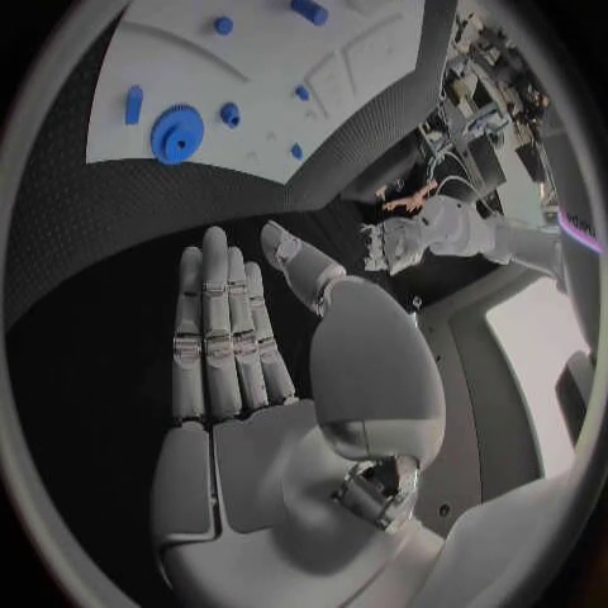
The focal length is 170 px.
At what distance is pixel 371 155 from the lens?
52.7 cm

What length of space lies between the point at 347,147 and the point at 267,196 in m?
0.26

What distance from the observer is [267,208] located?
1.506ft

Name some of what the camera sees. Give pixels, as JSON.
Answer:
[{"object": "gear", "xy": [176, 133]}]

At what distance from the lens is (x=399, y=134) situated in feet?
1.51

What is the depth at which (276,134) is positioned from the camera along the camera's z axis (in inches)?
9.07

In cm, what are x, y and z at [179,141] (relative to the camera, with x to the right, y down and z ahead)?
(-12.4, -13.4, 12.0)

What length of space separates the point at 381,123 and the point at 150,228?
0.59 m

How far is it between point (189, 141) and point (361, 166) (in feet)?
2.18

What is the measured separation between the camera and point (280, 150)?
10.67 inches

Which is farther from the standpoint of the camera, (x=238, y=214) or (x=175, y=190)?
(x=238, y=214)

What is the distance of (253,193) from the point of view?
349 millimetres

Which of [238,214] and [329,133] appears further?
[238,214]

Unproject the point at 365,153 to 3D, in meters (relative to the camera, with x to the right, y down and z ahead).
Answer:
(0.233, -0.423, 0.491)

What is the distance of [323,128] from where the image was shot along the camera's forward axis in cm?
27.6

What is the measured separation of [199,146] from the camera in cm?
16.0

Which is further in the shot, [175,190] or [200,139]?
[175,190]

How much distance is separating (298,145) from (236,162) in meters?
0.13
